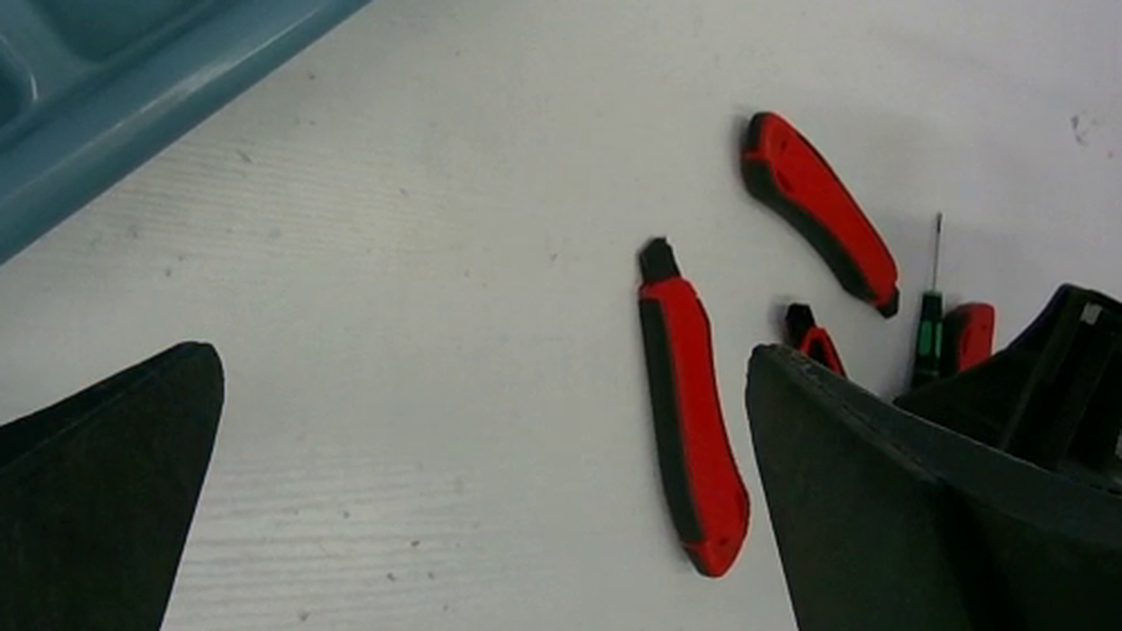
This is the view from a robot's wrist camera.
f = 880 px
1. If something struck the handle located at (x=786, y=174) on its right as seen in the photo, would the handle move toward the edge or the middle of the frame?
A: the edge
B: the middle
B
2. If the camera pans left, does the handle leave the frame earlier or later than whatever is at the centre right now?
A: earlier
B: later
A
